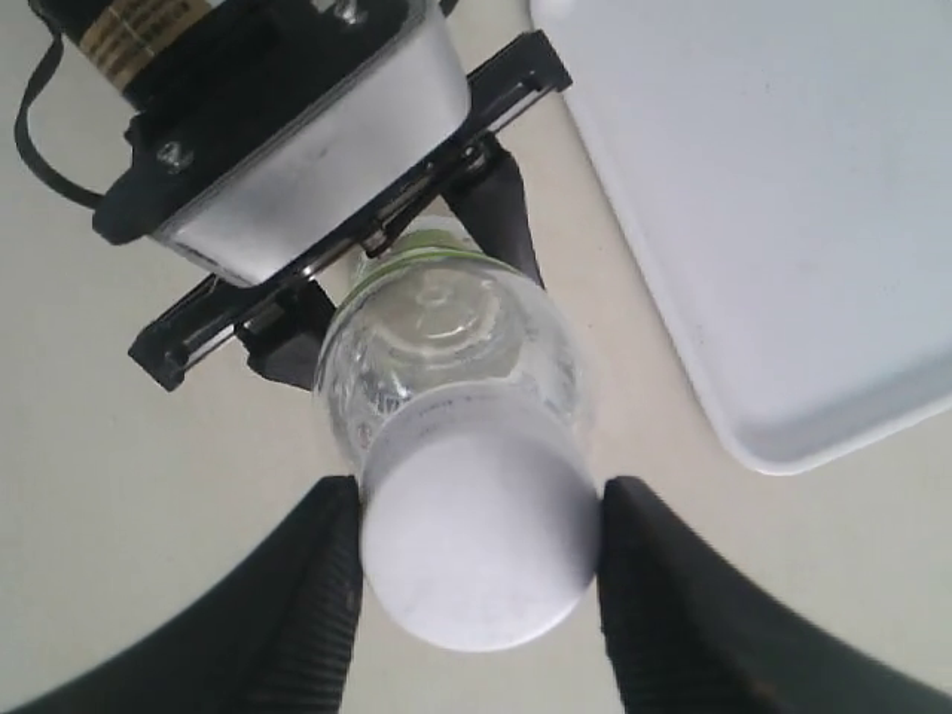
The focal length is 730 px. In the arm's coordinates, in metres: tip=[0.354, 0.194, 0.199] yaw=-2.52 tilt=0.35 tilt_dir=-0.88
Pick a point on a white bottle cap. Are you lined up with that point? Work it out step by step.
White bottle cap: at (476, 537)
Spot straight below the gripper: (479, 397)
Error right in the picture ≈ -0.002 m
Error up in the picture ≈ 0.006 m (measured parallel to the ground, though from here the point appears below the landing spot)
Picture right, in the arm's axes = (cos(yaw), sin(yaw)) = (cos(-2.52), sin(-2.52)) = (-0.813, -0.582)
Picture up, in the arm's axes = (-sin(yaw), cos(yaw)) = (0.582, -0.813)
Move = error right × picture right + error up × picture up = -0.002 × (-0.813, -0.582) + 0.006 × (0.582, -0.813) = (0.005, -0.004) m
New position = tip + move = (0.354, 0.194) + (0.005, -0.004) = (0.359, 0.190) m
Length of the move = √(0.005² + (-0.004)²) = 0.006 m
Lined up (within 0.02 m)? 0.006 < 0.02, so yes
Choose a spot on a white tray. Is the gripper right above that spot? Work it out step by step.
White tray: at (774, 195)
Spot straight below the gripper: (479, 397)
Error right in the picture ≈ 0.135 m
Error up in the picture ≈ 0.098 m
Picture right, in the arm's axes = (cos(yaw), sin(yaw)) = (cos(-2.52), sin(-2.52)) = (-0.813, -0.582)
Picture up, in the arm's axes = (-sin(yaw), cos(yaw)) = (0.582, -0.813)
Move = error right × picture right + error up × picture up = 0.135 × (-0.813, -0.582) + 0.098 × (0.582, -0.813) = (-0.053, -0.158) m
New position = tip + move = (0.354, 0.194) + (-0.053, -0.158) = (0.301, 0.036) m
Length of the move = √((-0.053)² + (-0.158)²) = 0.167 m
Lined up (within 0.02 m)? 0.167 ≥ 0.02, so no
